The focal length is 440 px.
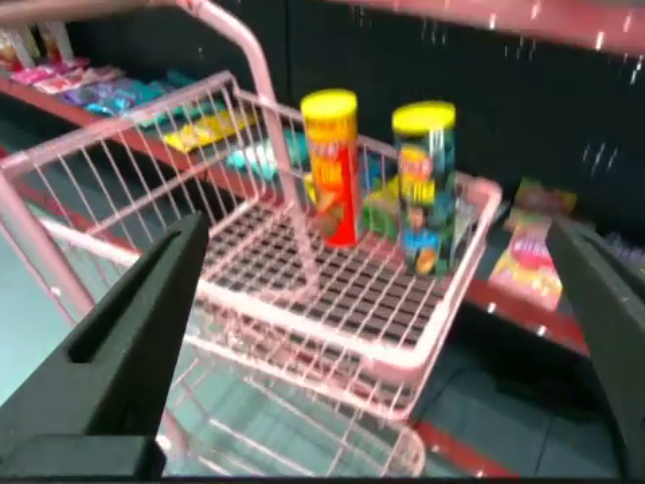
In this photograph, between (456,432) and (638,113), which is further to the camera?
(456,432)

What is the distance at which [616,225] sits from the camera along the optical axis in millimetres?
829

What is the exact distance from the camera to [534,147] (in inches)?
33.29

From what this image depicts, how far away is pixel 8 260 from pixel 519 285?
1711 mm

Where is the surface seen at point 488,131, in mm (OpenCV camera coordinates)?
(341, -227, 882)

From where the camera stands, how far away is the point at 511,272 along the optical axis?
2.336 feet

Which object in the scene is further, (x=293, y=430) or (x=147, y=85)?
(x=147, y=85)

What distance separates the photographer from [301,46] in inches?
40.87

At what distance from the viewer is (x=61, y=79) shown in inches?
56.32

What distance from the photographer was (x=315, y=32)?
39.36 inches

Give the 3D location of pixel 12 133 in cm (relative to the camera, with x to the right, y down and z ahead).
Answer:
(-152.7, -53.4, 224.8)

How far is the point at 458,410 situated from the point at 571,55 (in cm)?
74.6

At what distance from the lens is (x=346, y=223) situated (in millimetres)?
621

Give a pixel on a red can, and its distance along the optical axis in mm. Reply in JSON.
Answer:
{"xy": [332, 168], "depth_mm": 569}

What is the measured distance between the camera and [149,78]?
4.739 feet

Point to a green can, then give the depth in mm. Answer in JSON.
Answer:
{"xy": [425, 180], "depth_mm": 497}

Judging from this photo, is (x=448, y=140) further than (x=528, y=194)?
No

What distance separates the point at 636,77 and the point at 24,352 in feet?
5.413

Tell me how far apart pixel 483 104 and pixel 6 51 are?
162.0 centimetres
